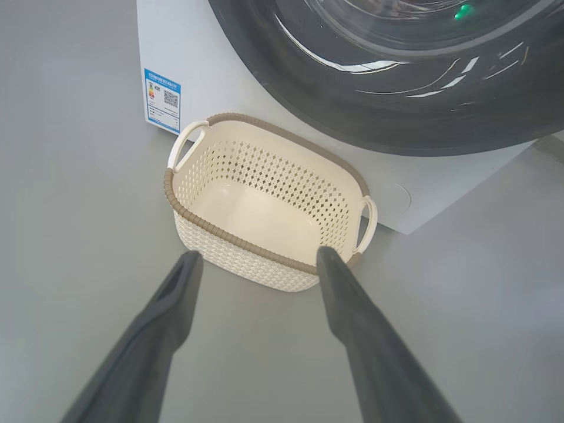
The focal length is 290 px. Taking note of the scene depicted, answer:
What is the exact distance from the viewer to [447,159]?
0.42 meters

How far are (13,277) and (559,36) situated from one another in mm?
652

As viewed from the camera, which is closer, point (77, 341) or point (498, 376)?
point (77, 341)

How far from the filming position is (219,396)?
345 millimetres

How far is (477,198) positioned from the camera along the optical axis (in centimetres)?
77.3

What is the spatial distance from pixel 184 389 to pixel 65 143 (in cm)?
43.3

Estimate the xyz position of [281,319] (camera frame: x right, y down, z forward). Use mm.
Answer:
(-2, 157, 421)

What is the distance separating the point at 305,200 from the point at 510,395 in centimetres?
46.4

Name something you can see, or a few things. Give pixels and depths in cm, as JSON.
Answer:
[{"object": "white washing machine", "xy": [204, 53], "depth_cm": 38.7}, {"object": "basket", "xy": [245, 265], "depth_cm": 37.6}]

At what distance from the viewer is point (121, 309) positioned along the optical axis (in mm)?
362

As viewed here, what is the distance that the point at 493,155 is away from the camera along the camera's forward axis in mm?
400

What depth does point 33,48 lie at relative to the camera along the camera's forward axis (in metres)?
0.55

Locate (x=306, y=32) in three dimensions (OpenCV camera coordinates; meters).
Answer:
(0.028, -0.203, 0.318)

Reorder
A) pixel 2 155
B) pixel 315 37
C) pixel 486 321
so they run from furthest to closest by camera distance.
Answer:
pixel 486 321 > pixel 2 155 > pixel 315 37

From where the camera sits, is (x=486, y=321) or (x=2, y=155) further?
(x=486, y=321)

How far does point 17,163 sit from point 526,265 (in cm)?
103.9

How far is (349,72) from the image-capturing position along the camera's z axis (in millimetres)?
332

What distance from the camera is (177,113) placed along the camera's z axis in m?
0.48
